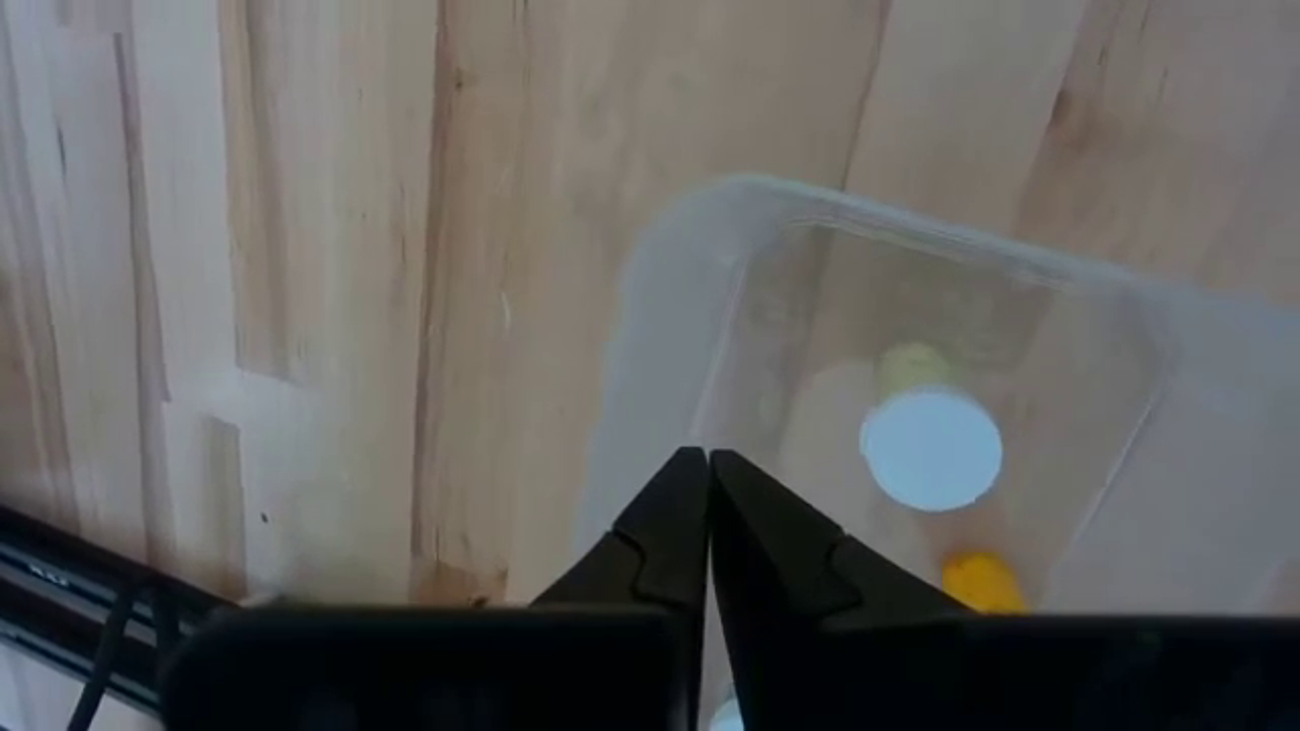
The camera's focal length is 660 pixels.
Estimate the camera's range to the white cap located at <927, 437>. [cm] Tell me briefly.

13.9 cm or so.

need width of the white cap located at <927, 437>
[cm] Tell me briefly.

Around 2.7 cm across.

